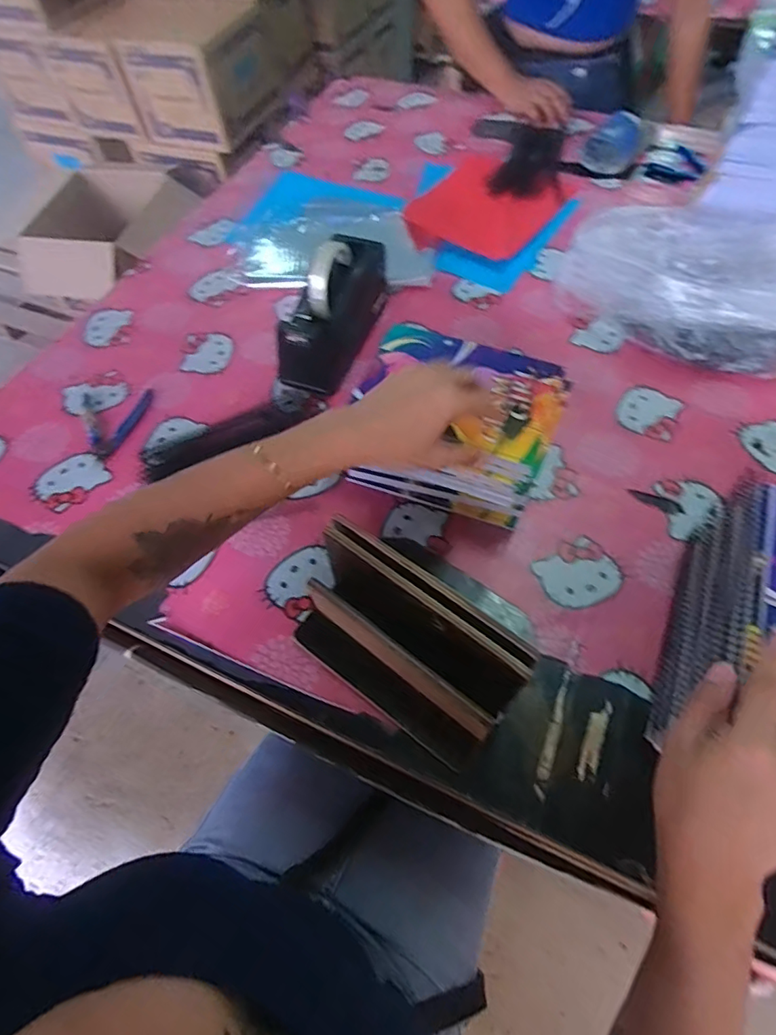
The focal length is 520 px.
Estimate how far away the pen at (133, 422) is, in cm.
63.8
